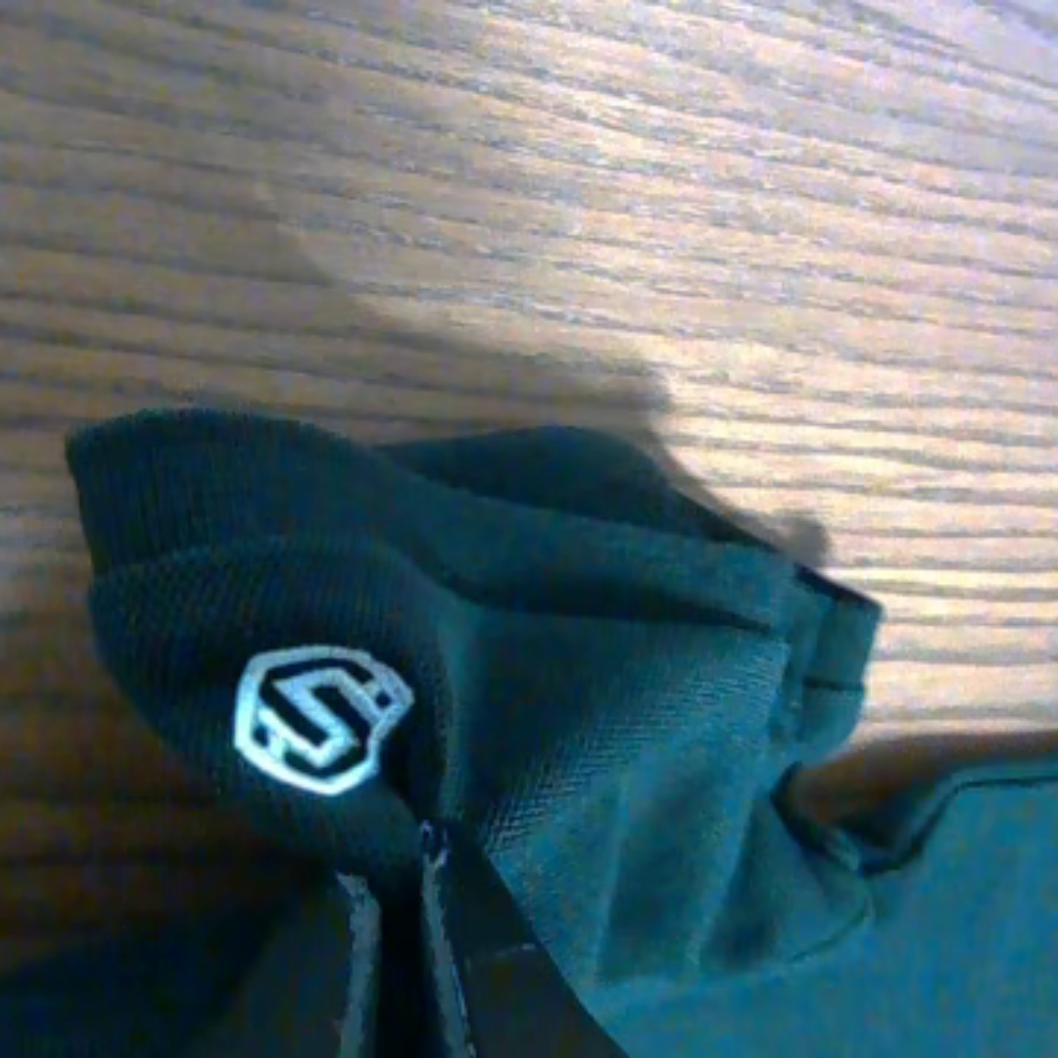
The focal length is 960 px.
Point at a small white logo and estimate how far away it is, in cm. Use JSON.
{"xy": [324, 700], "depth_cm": 9.4}
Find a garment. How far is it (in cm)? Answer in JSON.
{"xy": [474, 659], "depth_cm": 12.4}
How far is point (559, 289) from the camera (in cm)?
15.2
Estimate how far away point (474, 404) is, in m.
0.149
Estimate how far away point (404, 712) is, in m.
0.096
